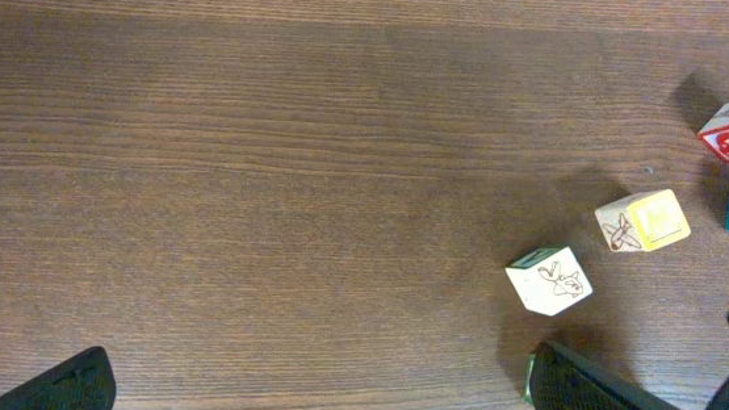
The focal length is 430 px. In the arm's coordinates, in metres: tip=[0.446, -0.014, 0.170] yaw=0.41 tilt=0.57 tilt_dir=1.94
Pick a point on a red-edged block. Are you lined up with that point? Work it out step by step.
Red-edged block: at (723, 132)
Going straight down, the gripper lands at: (317, 302)
Offset right in the image ≈ 0.262 m
Offset up in the image ≈ 0.112 m
Image right, in the arm's axes = (cos(yaw), sin(yaw)) = (cos(0.41), sin(0.41)) = (0.917, 0.399)
Image up, in the arm's axes = (-sin(yaw), cos(yaw)) = (-0.399, 0.917)
Move = offset right × image right + offset up × image up = 0.262 × (0.917, 0.399) + 0.112 × (-0.399, 0.917) = (0.196, 0.207) m
New position = tip + move = (0.446, -0.014) + (0.196, 0.207) = (0.642, 0.193) m
Distance to move = √(0.196² + 0.207²) = 0.285 m
Lined up (within 0.02 m)? 0.285 ≥ 0.02, so no
